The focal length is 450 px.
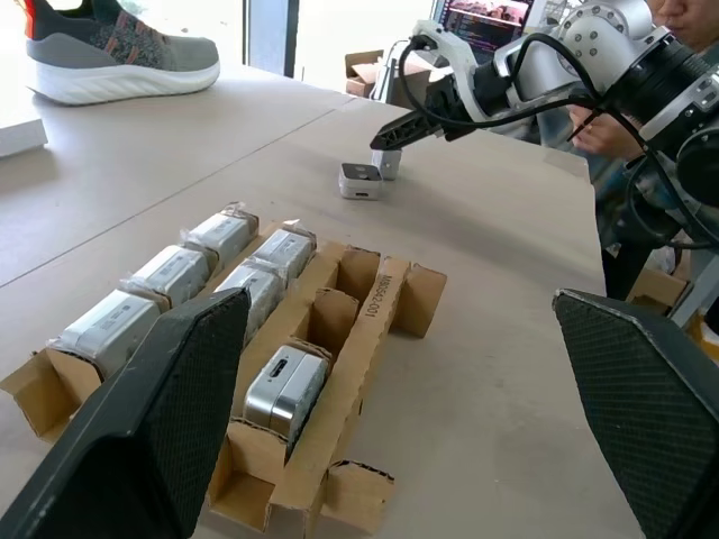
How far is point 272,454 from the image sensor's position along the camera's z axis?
0.579 feet

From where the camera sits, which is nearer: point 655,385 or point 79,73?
point 655,385

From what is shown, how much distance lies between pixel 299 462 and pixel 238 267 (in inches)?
4.49

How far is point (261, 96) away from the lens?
0.660m

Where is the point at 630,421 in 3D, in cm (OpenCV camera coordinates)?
(4.6, 2.5, 7.4)

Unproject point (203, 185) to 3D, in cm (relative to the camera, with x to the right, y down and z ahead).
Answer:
(-14.3, -8.1, 41.1)

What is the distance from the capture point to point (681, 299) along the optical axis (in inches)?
51.81

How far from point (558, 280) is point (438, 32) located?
238 millimetres

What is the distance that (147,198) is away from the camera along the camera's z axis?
0.377 m

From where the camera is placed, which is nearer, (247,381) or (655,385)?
(655,385)

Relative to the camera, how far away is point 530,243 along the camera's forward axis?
0.425 metres

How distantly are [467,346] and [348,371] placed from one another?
111mm

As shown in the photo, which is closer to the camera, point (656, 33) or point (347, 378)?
point (347, 378)

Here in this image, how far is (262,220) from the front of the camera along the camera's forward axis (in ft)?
1.243

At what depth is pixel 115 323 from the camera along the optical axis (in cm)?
20.2

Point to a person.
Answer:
(608, 135)

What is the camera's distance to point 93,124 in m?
0.480

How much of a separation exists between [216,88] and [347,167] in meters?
0.343
